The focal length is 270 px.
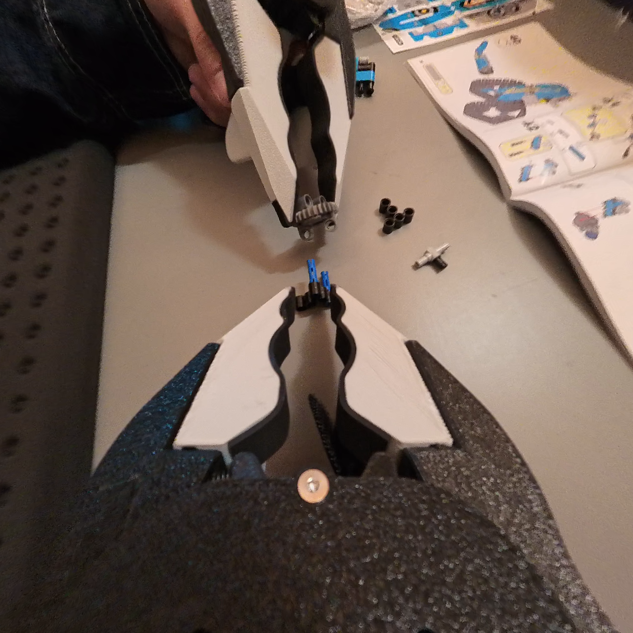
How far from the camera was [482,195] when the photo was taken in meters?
0.19

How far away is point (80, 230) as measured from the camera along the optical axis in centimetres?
19.3

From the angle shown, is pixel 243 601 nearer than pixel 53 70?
Yes

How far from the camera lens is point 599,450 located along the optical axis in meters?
0.13

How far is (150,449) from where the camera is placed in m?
0.06

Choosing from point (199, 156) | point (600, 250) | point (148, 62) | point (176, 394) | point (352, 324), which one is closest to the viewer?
point (176, 394)

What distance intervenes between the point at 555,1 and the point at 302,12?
0.32m

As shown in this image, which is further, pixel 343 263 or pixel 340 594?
pixel 343 263

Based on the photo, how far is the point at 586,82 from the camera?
8.41 inches

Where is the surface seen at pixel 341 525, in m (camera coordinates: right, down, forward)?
(0.004, 0.036, 0.046)

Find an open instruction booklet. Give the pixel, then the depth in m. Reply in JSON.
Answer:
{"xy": [548, 137], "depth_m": 0.188}

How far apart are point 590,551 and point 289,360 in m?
0.16

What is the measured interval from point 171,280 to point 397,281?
158 millimetres

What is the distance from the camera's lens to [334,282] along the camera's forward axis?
17.8 cm

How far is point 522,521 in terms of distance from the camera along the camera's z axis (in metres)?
0.05

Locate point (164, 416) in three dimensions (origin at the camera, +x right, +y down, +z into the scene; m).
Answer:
(-0.040, 0.026, 0.069)

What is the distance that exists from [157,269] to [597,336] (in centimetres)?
28.2

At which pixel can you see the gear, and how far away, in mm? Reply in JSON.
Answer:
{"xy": [308, 214], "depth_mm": 148}

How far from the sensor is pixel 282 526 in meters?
0.05
